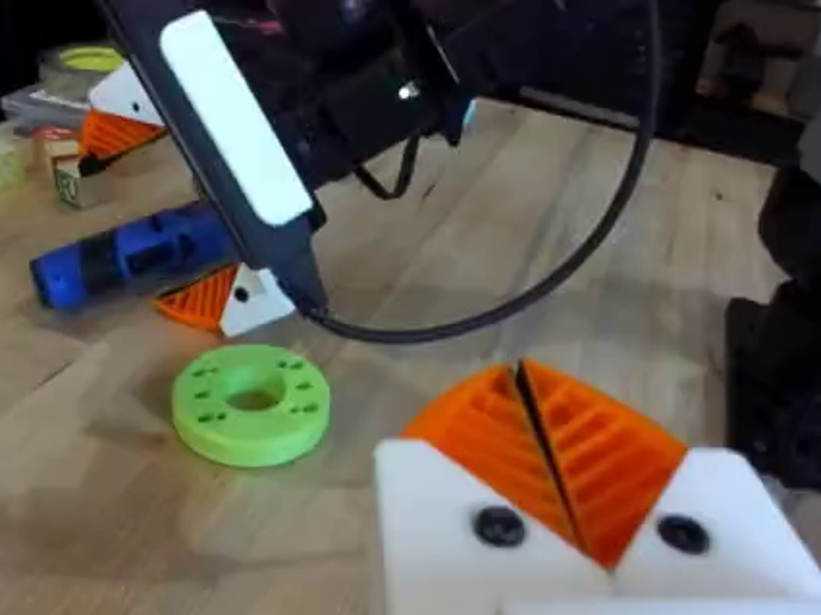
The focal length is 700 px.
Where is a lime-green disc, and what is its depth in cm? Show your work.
Location: (251, 394)
Edges: (172, 406), (328, 406)
Apparent span = 328 - 172 = 156 px
True span ≈ 8.5 cm
Depth = focal length * true span / apparent span = 700 * 8.5 / 156 = 38.1 cm
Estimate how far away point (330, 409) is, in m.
0.416
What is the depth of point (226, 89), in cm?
22.0
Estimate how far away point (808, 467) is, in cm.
40.6
